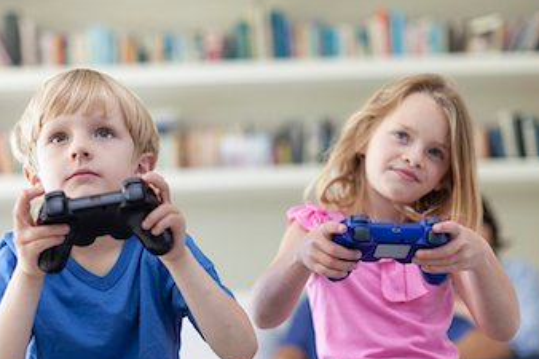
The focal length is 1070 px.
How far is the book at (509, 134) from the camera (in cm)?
383.0
